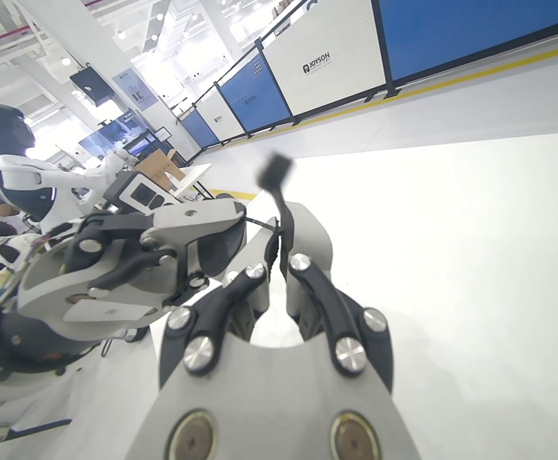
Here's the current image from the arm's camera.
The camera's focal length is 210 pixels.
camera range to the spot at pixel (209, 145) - 15.9 ft
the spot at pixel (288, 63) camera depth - 7.9 ft
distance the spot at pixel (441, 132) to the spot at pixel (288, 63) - 6.4 ft
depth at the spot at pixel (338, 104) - 8.1 ft
